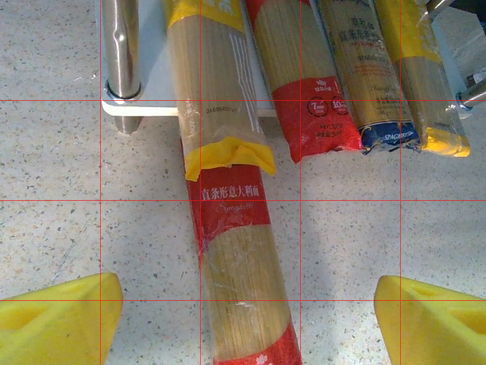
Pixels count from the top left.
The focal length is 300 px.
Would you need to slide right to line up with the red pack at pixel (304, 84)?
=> yes
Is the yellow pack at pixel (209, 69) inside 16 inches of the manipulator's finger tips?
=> yes
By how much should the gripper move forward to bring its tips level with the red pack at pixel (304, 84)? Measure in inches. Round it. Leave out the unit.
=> 9
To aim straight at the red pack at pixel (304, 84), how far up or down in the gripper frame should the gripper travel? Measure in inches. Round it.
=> up: 1
